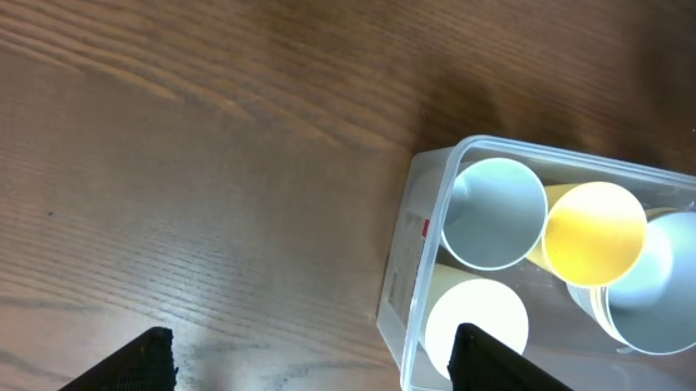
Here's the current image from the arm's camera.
Find: distance between gripper tips and the white cup at (494, 224). -> 26.5 cm
